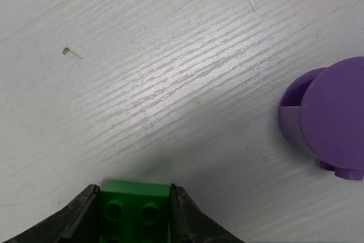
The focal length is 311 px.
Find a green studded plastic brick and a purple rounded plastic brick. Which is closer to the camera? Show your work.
Green studded plastic brick: pixel (134, 238), depth ≈ 14.0 cm
Purple rounded plastic brick: pixel (354, 120), depth ≈ 10.6 cm
Depths: 10.6 < 14.0
Closer: purple rounded plastic brick
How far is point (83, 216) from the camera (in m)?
0.103
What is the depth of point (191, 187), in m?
0.151
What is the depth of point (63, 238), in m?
0.084
